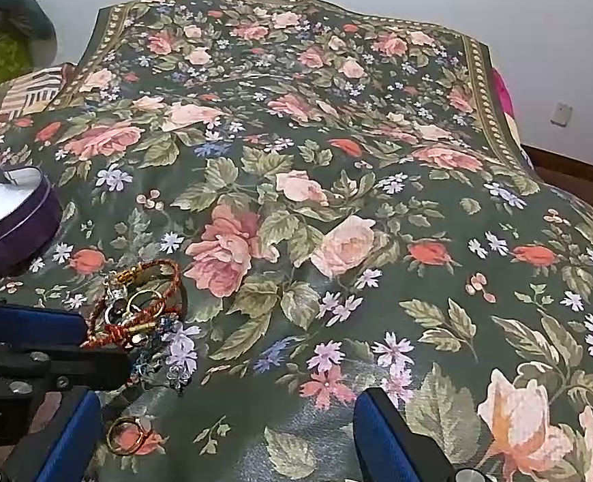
**Need to know if the surface at (102, 400) is further from the camera than the surface at (175, 188).**
nope

**how far away is the surface at (187, 207) from the camera in this shot
Measure in centimetres.**
25.3 cm

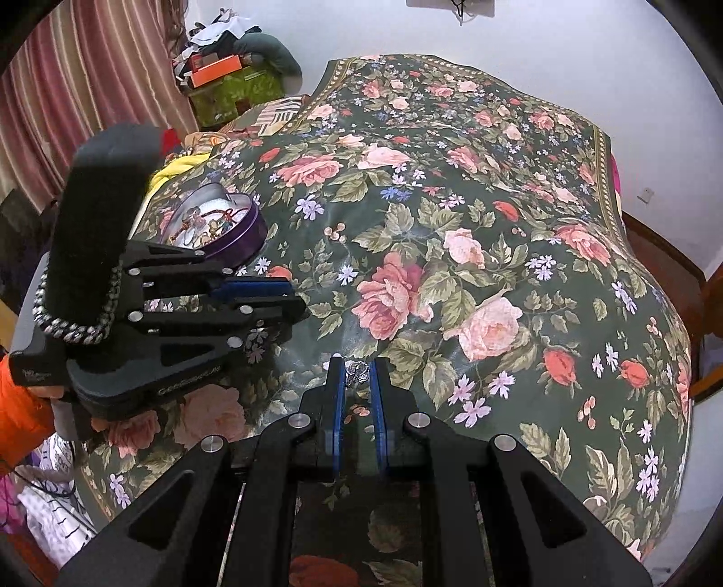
**Need to know if the surface at (350, 491) is further from the camera than the surface at (141, 285).**
nope

**how far away is the surface at (196, 441) from the camera in this shot
Measure in centimetres.**
14.1 cm

